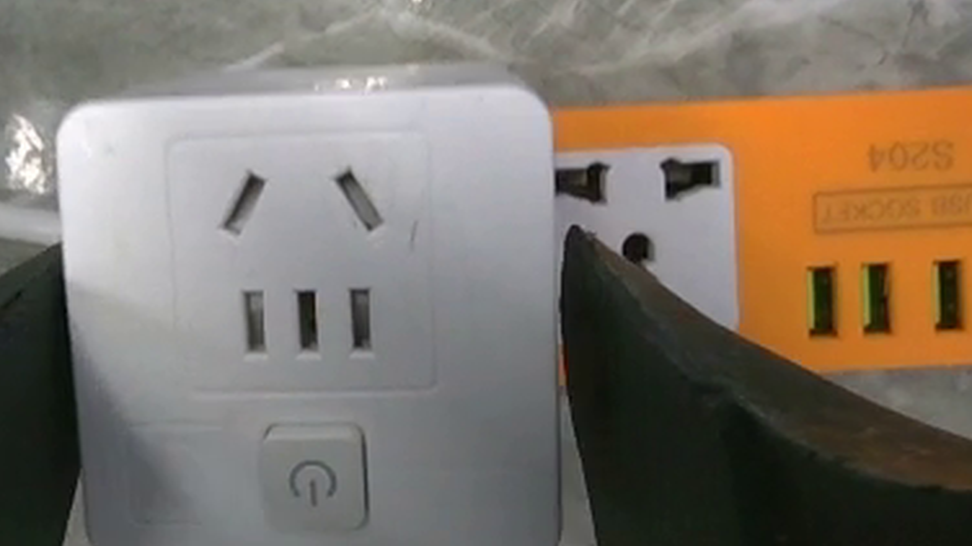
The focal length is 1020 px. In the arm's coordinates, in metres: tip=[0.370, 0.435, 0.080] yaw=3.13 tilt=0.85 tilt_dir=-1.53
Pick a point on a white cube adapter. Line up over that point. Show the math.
White cube adapter: at (314, 254)
Going straight down, the gripper lands at: (329, 257)
Error right in the image ≈ 0.002 m
Error up in the image ≈ 0.004 m
Image right, in the arm's axes = (cos(yaw), sin(yaw)) = (cos(3.13), sin(3.13)) = (-1.000, 0.012)
Image up, in the arm's axes = (-sin(yaw), cos(yaw)) = (-0.012, -1.000)
Move = error right · image right + error up · image up = 0.002 · (-1.000, 0.012) + 0.004 · (-0.012, -1.000) = (-0.002, -0.004) m
Goal = tip + move = (0.370, 0.435) + (-0.002, -0.004) = (0.368, 0.431) m
Length of the move = √((-0.002)² + (-0.004)²) = 0.004 m
Lined up before the move (within 0.02 m)? 0.004 < 0.02, so yes
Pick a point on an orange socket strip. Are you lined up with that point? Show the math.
Orange socket strip: at (911, 226)
Going straight down, the gripper lands at: (329, 257)
Error right in the image ≈ 0.098 m
Error up in the image ≈ 0.001 m
Image right, in the arm's axes = (cos(yaw), sin(yaw)) = (cos(3.13), sin(3.13)) = (-1.000, 0.012)
Image up, in the arm's axes = (-sin(yaw), cos(yaw)) = (-0.012, -1.000)
Move = error right · image right + error up · image up = 0.098 · (-1.000, 0.012) + 0.001 · (-0.012, -1.000) = (-0.098, 0.000) m
Goal = tip + move = (0.370, 0.435) + (-0.098, 0.000) = (0.272, 0.435) m
Length of the move = √((-0.098)² + 0.000²) = 0.098 m
Lined up (within 0.02 m)? 0.098 ≥ 0.02, so no
